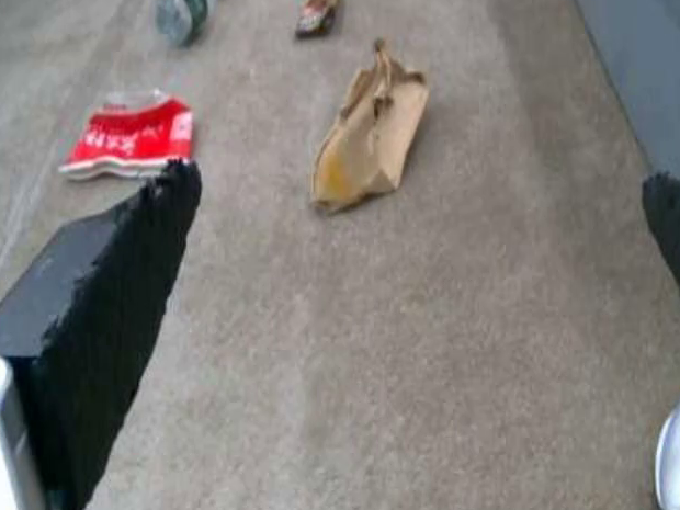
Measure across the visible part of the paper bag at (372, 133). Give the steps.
Actual span ≈ 8.9 cm
Edges: (338, 117), (407, 150)
Apparent span = √((407 − 338)² + (150 − 117)²) = 76 px
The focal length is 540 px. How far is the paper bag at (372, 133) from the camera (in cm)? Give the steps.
Distance = focal length × actual span / apparent span = 540 × 8.9 / 76 = 63.2 cm
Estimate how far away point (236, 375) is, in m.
0.482
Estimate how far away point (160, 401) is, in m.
0.475
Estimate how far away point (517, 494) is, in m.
0.392
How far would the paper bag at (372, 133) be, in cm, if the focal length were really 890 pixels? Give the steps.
Distance = focal length × actual span / apparent span = 890 × 8.9 / 76 = 104.2 cm
